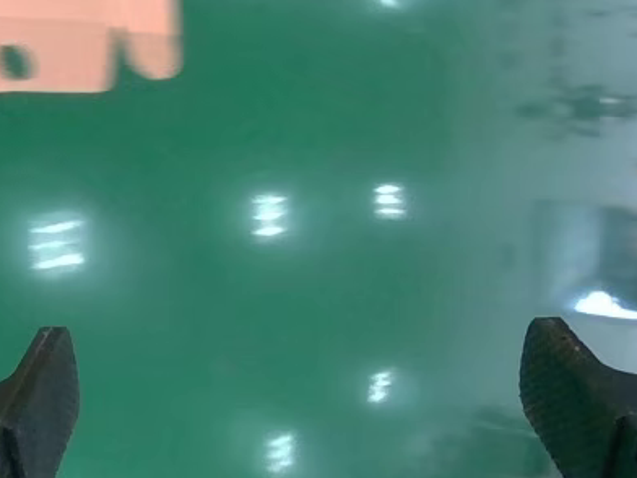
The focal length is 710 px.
- Is the surface at <626, 408> out past 7.7 inches from the camera? (Y/N)
- N.
- Say whether the surface at <46, 12> is located less than 40 inches from the camera that shot this. (Y/N)
- Y.
- camera distance: the surface at <36, 12> less than the surface at <608, 444>? (Y/N)
- N.
- distance from camera to the surface at <592, 456>?
- 4.8 inches.
- I'd like to know the distance between the surface at <23, 391> and the surface at <592, 456>.
- 3.8 inches.
- What's the distance from my viewpoint to the surface at <54, 407>?
- 5.0 inches.
